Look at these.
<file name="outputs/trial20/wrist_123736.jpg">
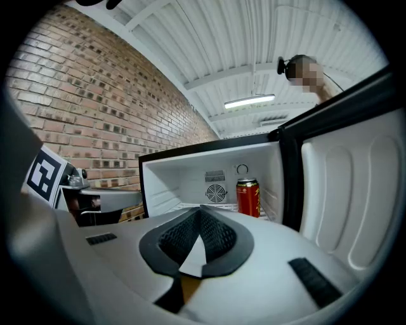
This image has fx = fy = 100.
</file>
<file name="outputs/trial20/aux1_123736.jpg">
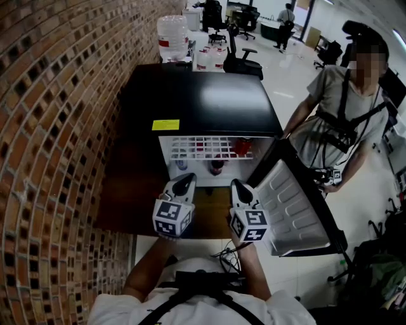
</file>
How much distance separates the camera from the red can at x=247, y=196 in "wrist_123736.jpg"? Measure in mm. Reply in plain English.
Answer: I'd estimate 229 mm.
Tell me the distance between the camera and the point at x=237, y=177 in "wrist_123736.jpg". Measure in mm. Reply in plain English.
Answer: Roughly 383 mm from the viewpoint.
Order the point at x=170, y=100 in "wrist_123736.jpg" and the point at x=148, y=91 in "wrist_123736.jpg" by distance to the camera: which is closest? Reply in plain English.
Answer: Pretty sure it's the point at x=148, y=91 in "wrist_123736.jpg".
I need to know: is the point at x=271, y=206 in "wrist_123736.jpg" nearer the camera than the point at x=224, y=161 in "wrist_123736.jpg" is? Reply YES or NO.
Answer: YES
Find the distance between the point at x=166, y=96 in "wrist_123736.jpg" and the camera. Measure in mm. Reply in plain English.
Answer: The depth is 980 mm.
